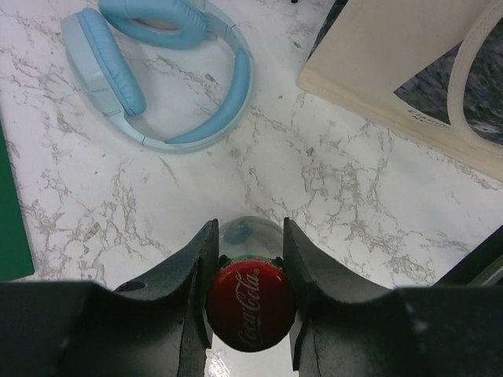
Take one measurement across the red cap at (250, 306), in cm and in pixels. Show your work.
Real size: about 2.8 cm
Edge pixels: (243, 260), (257, 350)
Size in pixels = sqrt((257 - 243)^2 + (350 - 260)^2) = 91 px
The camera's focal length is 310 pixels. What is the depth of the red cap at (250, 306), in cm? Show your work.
Distance from the camera = focal length * real size / size in pixels = 310 * 2.8 / 91 = 9.5 cm
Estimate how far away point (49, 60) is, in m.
0.384
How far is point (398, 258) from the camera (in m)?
0.386
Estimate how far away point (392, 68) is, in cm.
30.6
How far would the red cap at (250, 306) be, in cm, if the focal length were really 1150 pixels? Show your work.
Distance from the camera = focal length * real size / size in pixels = 1150 * 2.8 / 91 = 35.4 cm
